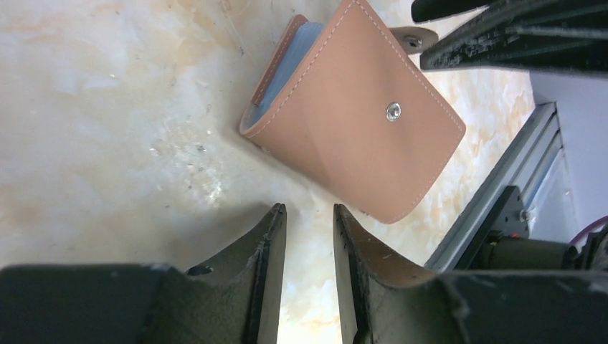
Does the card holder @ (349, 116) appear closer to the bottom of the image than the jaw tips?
no

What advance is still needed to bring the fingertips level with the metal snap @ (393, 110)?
~3.8 centimetres

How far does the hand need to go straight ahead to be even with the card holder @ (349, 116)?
~2.8 centimetres

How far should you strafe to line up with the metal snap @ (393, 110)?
right 4.1 centimetres

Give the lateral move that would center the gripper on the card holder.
right 1.8 centimetres

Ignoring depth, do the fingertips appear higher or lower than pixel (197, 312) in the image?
higher

